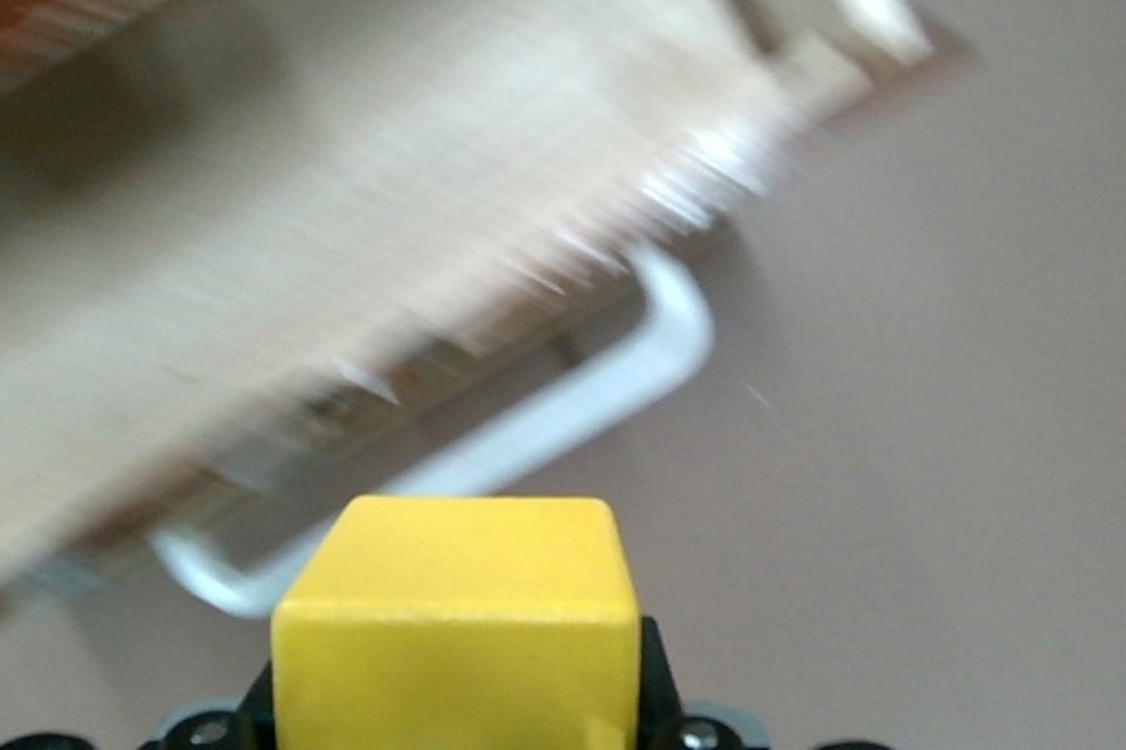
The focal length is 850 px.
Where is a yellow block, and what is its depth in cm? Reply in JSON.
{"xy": [457, 635], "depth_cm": 13.1}
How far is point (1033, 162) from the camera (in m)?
0.386
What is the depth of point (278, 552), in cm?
39.4
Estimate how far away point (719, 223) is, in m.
0.390
